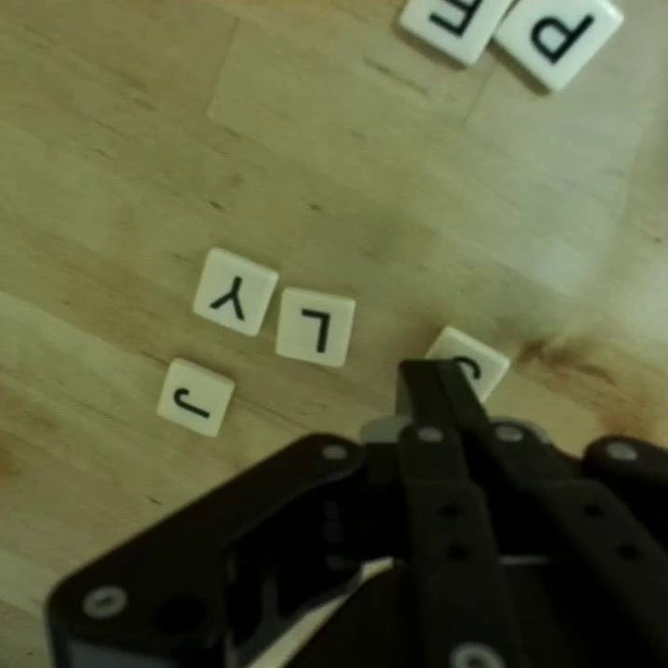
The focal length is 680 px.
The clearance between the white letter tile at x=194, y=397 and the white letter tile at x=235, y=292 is 1.5 centimeters.
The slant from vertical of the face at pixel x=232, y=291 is 89 degrees.
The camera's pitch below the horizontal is 66 degrees.
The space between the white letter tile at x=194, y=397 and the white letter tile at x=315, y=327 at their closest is 1.7 centimeters.
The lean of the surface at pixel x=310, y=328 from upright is 89 degrees.
